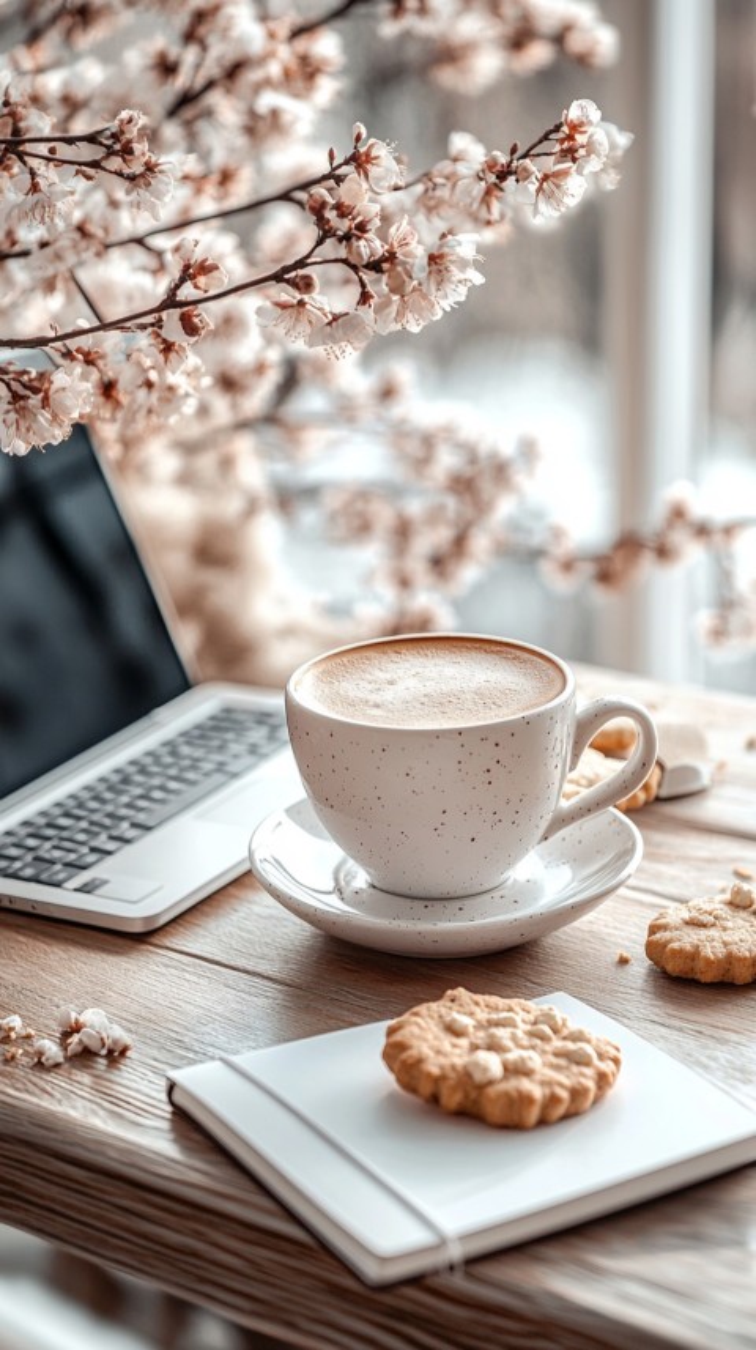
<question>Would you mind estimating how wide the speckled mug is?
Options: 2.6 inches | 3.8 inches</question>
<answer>3.8 inches</answer>
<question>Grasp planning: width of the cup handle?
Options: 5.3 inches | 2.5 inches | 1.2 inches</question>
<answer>1.2 inches</answer>
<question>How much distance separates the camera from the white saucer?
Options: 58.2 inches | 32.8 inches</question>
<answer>32.8 inches</answer>
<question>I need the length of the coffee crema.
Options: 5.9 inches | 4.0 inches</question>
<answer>4.0 inches</answer>
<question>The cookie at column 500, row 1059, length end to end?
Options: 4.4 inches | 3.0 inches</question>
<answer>3.0 inches</answer>
